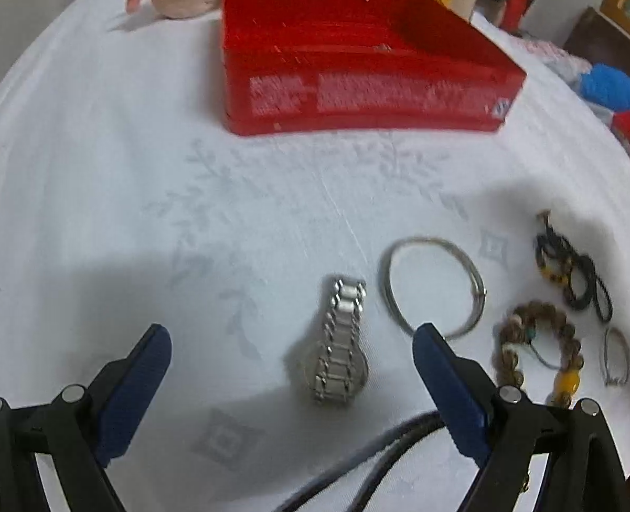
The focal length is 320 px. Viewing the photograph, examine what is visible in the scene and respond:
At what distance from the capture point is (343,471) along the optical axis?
120mm

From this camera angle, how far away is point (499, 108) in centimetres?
22.5

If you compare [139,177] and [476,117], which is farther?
[476,117]

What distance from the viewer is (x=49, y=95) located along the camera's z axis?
0.238 m

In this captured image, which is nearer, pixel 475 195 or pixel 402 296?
pixel 402 296

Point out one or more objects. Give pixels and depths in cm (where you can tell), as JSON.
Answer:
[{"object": "wooden bead bracelet", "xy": [542, 349]}, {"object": "small silver bangle", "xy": [615, 354]}, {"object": "silver link watch", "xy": [340, 344], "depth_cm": 13.9}, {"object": "red tin", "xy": [358, 100], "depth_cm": 20.2}, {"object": "black bead necklace", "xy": [572, 276]}, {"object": "large silver bangle", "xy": [432, 286]}]

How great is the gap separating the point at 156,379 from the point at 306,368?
7.1 cm

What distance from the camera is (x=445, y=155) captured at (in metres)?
0.224

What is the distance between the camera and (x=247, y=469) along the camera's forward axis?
118mm

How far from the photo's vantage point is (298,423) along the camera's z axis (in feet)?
0.429

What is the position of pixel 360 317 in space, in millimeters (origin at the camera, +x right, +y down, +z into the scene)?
(22, 30, 156)

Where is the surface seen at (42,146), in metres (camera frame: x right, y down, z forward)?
(-0.244, -0.097, 0.199)

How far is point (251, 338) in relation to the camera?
14.8 centimetres

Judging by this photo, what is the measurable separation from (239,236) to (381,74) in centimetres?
13.9

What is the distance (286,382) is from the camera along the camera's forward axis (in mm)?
140

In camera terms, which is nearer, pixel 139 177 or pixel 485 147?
pixel 139 177

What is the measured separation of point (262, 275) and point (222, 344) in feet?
0.135

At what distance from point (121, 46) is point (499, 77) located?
42.0 cm
